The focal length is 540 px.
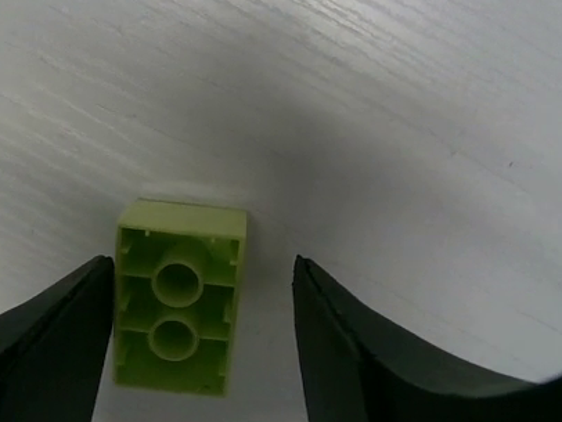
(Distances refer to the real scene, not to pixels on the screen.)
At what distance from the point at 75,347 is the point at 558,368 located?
14.5 centimetres

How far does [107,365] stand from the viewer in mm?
165

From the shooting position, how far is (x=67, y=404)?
105mm

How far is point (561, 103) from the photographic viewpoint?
0.15m

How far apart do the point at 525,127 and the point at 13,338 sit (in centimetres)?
13.4

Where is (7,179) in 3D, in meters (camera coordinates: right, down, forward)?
(-0.077, -0.009, 0.146)

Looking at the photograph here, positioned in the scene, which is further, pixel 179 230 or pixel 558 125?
pixel 558 125

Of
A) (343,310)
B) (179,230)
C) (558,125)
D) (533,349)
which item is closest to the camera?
(343,310)

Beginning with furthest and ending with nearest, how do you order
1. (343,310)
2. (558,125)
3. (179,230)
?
(558,125)
(179,230)
(343,310)

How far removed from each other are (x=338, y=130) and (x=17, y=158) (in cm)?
8.9

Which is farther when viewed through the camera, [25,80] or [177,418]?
[177,418]

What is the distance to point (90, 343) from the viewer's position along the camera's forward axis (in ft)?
0.40

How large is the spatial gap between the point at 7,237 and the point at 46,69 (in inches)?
1.99

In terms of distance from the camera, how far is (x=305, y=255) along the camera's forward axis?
15.9cm

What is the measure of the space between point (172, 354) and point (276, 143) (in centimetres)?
6.3

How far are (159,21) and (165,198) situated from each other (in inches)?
1.87

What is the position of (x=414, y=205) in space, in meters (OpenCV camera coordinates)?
(0.037, -0.002, 0.156)

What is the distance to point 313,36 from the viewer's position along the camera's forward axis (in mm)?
140

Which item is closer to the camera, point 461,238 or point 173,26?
point 173,26

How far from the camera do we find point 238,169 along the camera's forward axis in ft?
0.49

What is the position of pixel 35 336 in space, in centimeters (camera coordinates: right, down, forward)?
(-4.2, 2.1, 8.8)

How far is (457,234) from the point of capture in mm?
159

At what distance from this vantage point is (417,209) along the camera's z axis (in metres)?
0.16
